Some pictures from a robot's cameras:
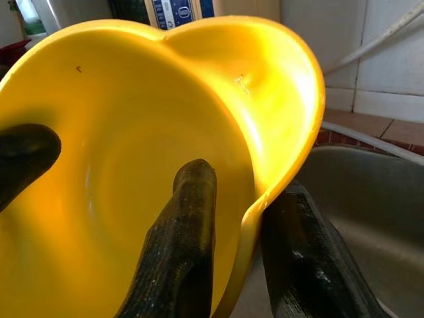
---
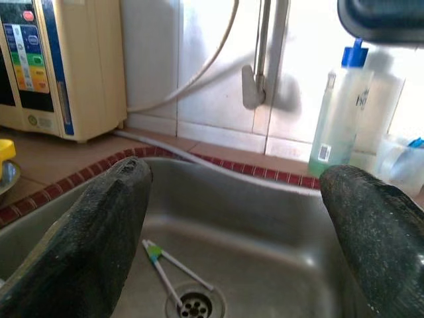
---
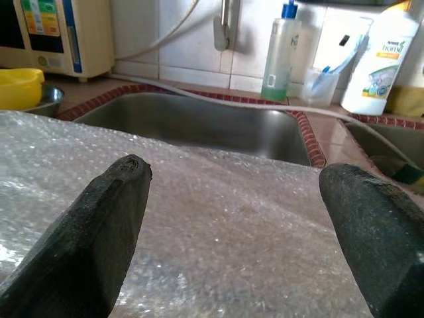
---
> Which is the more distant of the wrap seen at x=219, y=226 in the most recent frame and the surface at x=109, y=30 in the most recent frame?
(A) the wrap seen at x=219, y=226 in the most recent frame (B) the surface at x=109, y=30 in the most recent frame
B
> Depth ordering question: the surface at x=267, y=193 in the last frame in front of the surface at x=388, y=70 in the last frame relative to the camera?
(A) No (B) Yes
B
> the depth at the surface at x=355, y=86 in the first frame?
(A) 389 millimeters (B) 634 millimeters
A
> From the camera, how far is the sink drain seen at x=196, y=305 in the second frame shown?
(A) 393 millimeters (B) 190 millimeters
A
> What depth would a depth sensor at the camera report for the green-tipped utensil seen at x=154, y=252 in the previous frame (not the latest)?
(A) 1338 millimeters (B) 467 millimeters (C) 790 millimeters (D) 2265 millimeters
B
